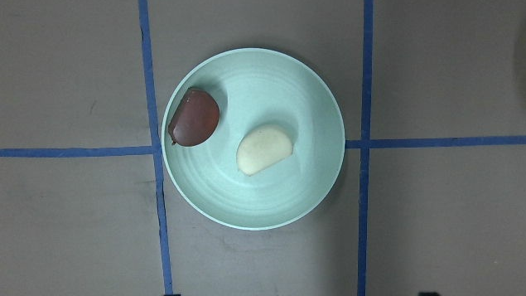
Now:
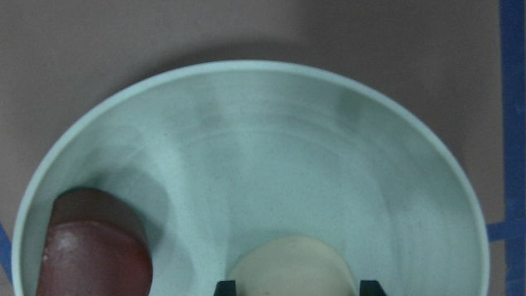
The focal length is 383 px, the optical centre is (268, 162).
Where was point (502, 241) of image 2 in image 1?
[359, 149]
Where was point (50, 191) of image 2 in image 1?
[187, 84]
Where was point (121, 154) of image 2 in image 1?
[214, 78]
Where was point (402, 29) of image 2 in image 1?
[327, 53]
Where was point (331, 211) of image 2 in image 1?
[290, 119]
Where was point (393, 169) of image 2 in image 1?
[316, 104]
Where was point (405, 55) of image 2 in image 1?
[326, 62]
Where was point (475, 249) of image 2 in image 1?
[340, 138]
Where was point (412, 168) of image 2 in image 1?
[322, 104]
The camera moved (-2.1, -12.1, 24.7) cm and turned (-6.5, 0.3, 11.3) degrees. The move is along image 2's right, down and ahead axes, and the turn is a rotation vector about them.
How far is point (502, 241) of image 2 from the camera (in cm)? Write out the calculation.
Match in image 1: (359, 149)
Lens distortion: small
Without the rotation = (359, 149) rotated by (6.5, -0.3, -11.3) degrees = (349, 88)
Parallax in x = 349 - 502 = -153 px
Pixels from centre = 349 - 268 = 81 px
Depth = (focal length × move right - pixels from centre × move ahead) / parallax = (383 × (-2.1) - 81 × 24.7) / (-153) = (-804.3 - 2000.7) / (-153) = -2805 / (-153) = 18.3 cm
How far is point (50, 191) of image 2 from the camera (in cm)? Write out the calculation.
Match in image 1: (187, 84)
Lens distortion: small
Without the rotation = (187, 84) rotated by (6.5, -0.3, -11.3) degrees = (164, 56)
Parallax in y = 56 - 191 = -135 px
Pixels from centre = 56 - 162 = -106 px
Depth = (focal length × move down - pixels from centre × move ahead) / parallax = (383 × (-12.1) - (-106) × 24.7) / (-135) = (-4634.3 - (-2618.2)) / (-135) = -2016.1 / (-135) = 14.9 cm
